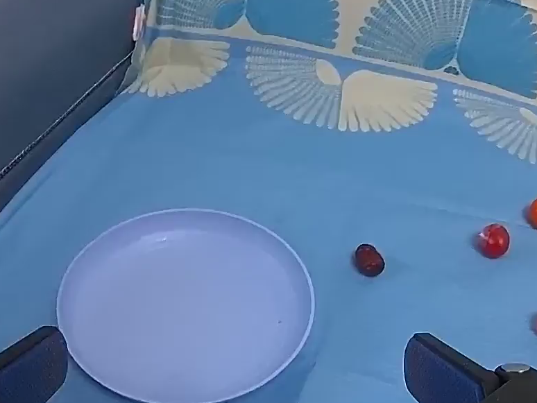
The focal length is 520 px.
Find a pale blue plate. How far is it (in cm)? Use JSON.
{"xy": [186, 317], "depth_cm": 39.7}
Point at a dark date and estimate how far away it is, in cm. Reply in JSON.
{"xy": [370, 260], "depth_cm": 43.2}
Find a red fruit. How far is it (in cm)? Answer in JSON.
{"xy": [492, 241], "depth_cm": 43.8}
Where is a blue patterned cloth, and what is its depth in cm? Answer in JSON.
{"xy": [380, 178], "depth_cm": 53.8}
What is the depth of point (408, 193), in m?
0.519
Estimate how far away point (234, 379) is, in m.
0.350
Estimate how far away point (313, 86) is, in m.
0.677
